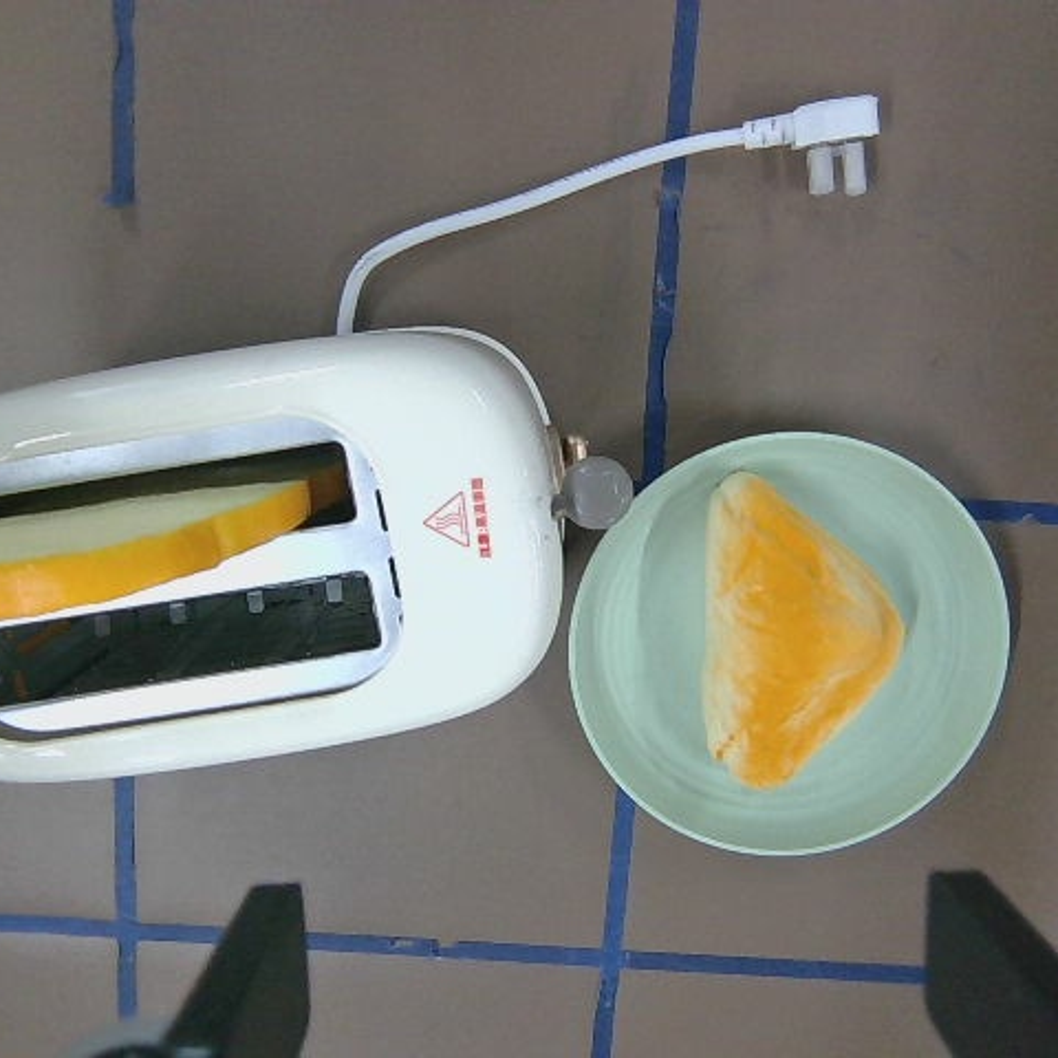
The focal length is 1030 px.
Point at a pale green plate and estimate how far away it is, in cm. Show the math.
Location: (640, 611)
Edge pixels: (569, 644), (1008, 644)
Size in the image = 1008 - 569 = 439 px
True size ≈ 20.0 cm
Distance from the camera = focal length * true size / size in the image = 1030 * 20.0 / 439 = 46.9 cm
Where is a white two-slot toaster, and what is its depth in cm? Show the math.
Location: (393, 616)
Edge pixels: (215, 352), (277, 753)
Size in the image = sqrt((277 - 215)^2 + (753 - 352)^2) = 406 px
True size ≈ 12.9 cm
Distance from the camera = focal length * true size / size in the image = 1030 * 12.9 / 406 = 32.7 cm
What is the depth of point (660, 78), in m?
0.445
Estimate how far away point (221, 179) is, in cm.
45.4
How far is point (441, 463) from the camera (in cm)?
31.5
